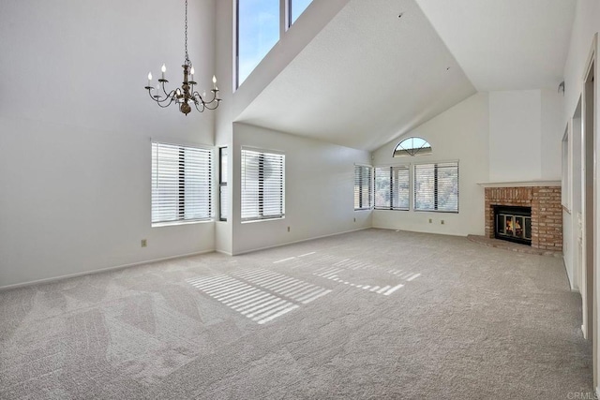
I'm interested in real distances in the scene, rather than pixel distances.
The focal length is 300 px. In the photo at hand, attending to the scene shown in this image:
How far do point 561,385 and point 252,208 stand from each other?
188 inches

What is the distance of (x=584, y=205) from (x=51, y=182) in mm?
5559

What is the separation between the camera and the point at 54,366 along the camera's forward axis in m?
2.02

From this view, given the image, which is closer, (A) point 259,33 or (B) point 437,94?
(A) point 259,33

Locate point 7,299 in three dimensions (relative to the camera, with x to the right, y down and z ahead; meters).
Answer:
(-3.19, 1.08, 3.27)

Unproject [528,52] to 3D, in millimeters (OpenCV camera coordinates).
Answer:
(3551, -2290, 4660)

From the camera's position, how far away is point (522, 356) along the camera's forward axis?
2.12m

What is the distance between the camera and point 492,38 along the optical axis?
14.5 feet

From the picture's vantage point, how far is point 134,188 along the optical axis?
464 cm

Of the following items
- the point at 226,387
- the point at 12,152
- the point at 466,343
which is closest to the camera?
the point at 226,387

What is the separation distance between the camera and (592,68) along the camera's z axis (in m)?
2.10

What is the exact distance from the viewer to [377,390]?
177 centimetres

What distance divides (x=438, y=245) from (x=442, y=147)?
2933mm

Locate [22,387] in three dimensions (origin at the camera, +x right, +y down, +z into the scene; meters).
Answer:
(-1.68, 1.13, 1.81)

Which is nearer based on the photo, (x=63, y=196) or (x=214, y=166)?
(x=63, y=196)

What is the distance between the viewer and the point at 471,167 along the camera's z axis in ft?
24.1

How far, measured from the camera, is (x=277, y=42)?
4.54m

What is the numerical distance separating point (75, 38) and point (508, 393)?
230 inches

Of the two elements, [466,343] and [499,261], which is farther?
[499,261]

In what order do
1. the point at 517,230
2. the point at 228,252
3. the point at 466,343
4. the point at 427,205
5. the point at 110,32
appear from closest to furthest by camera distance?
1. the point at 466,343
2. the point at 110,32
3. the point at 228,252
4. the point at 517,230
5. the point at 427,205

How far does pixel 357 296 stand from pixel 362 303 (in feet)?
0.71

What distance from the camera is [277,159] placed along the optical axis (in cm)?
623

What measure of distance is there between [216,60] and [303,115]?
1.98 metres
